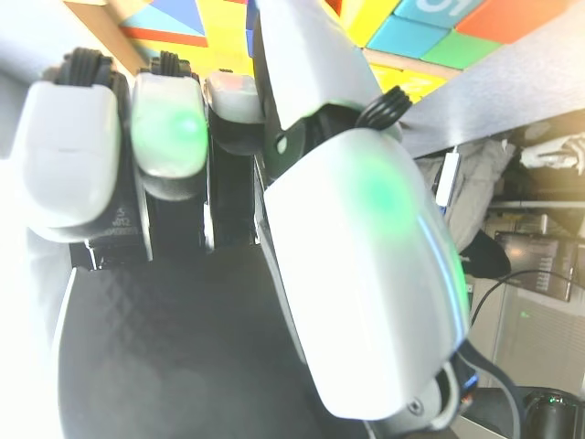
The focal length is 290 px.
Query: Distance of pixel (x=469, y=51) from camera < 80 millimeters? (Y/N)
Result: N.
Query: How far from the camera would you say pixel (x=478, y=38) is? [mm] Answer in a sentence.
Result: Pixel (x=478, y=38) appears at a camera distance of 135 millimeters.
Query: For this image, is pixel (x=483, y=126) less than 210 millimeters away from the camera? (Y/N)
Result: N.
Query: Depth ordering question: pixel (x=372, y=27) in front of pixel (x=399, y=68) relative to the camera? (Y/N)
Result: Y.
Query: Check whether pixel (x=434, y=48) lies at a greater depth than pixel (x=409, y=17). (Y/N)
Result: Y.
